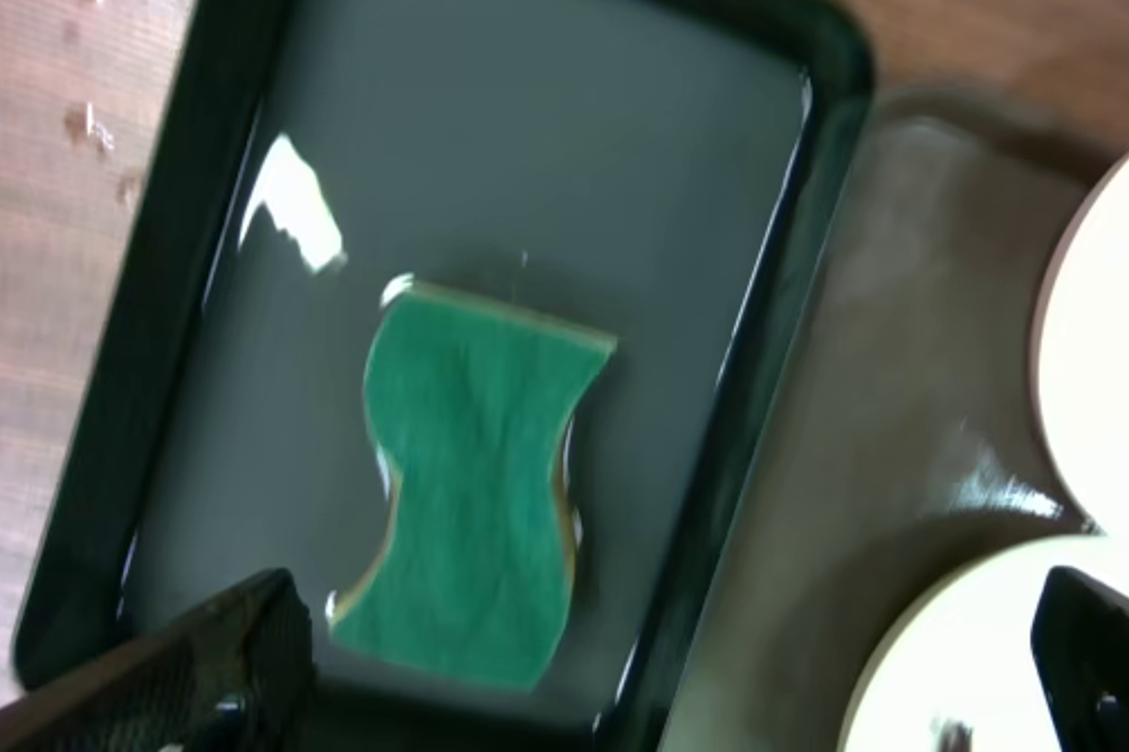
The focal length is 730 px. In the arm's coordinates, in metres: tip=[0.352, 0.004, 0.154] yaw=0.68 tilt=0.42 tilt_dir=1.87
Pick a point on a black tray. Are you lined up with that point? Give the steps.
Black tray: at (568, 111)
Where the gripper would land: (593, 412)
Offset right in the image ~ -0.008 m
Offset up in the image ~ 0.103 m
Image right, in the arm's axes = (cos(yaw), sin(yaw)) = (cos(0.68), sin(0.68)) = (0.778, 0.629)
Image up, in the arm's axes = (-sin(yaw), cos(yaw)) = (-0.629, 0.778)
Move = offset right * image right + offset up * image up = -0.008 * (0.778, 0.629) + 0.103 * (-0.629, 0.778) = (-0.071, 0.075) m
Goal = tip + move = (0.352, 0.004) + (-0.071, 0.075) = (0.281, 0.079) m
Length of the move = sqrt((-0.071)**2 + 0.075**2) = 0.103 m
Lined up (within 0.02 m)? 0.103 >= 0.02, so no
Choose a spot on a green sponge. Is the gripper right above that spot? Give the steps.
Green sponge: at (483, 369)
Where the gripper would land: (593, 412)
Offset right in the image ~ -0.034 m
Offset up in the image ~ 0.018 m
Image right, in the arm's axes = (cos(yaw), sin(yaw)) = (cos(0.68), sin(0.68)) = (0.778, 0.629)
Image up, in the arm's axes = (-sin(yaw), cos(yaw)) = (-0.629, 0.778)
Move = offset right * image right + offset up * image up = -0.034 * (0.778, 0.629) + 0.018 * (-0.629, 0.778) = (-0.038, -0.007) m
Goal = tip + move = (0.352, 0.004) + (-0.038, -0.007) = (0.314, -0.003) m
Length of the move = sqrt((-0.038)**2 + (-0.007)**2) = 0.039 m
Lined up (within 0.02 m)? 0.039 >= 0.02, so no
